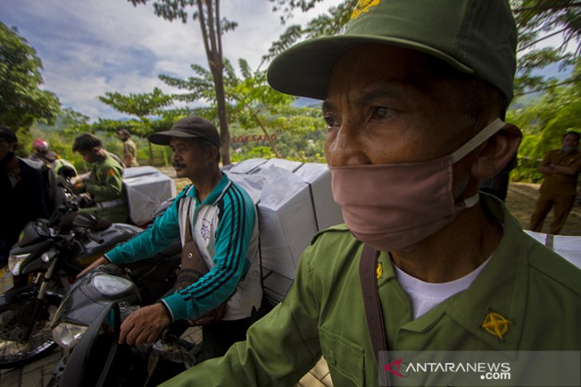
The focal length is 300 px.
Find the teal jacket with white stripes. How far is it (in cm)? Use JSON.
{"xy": [213, 244], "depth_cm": 102.2}
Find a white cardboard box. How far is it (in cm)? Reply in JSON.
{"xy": [288, 208], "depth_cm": 109.6}
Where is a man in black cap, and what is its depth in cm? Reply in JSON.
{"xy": [204, 238], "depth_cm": 104.1}
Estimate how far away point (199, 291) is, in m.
0.88
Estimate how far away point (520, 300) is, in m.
0.47
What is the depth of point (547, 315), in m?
0.46
